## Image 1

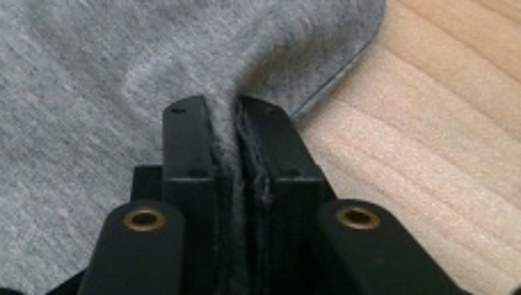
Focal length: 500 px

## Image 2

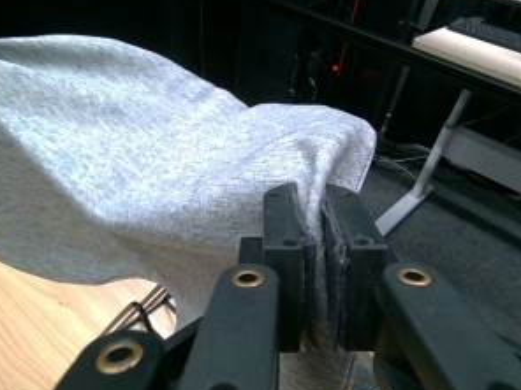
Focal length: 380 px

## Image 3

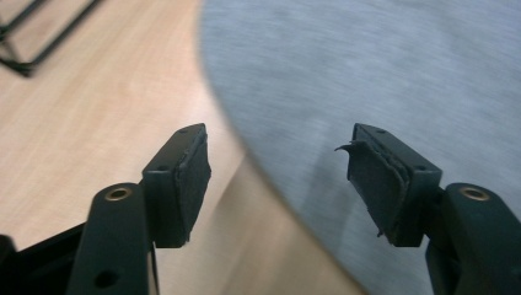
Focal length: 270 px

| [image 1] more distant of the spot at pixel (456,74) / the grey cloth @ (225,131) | spot at pixel (456,74) |
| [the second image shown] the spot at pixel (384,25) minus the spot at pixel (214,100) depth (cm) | 152.5 |
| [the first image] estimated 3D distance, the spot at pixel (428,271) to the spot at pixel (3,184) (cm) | 7.6 |
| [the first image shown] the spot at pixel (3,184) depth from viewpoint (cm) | 9.2 |
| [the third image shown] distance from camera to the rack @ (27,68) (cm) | 14.6 |
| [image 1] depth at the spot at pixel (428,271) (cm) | 6.7 |
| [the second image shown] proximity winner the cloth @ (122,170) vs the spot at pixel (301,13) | cloth @ (122,170) |
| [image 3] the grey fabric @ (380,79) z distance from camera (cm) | 13.8 |
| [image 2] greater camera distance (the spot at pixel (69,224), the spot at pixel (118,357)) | spot at pixel (69,224) |
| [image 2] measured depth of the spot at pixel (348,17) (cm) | 184.0 |
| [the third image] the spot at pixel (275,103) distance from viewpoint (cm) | 13.5 |
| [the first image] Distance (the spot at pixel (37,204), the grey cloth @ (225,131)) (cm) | 3.9 |
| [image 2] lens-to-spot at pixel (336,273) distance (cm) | 8.5 |
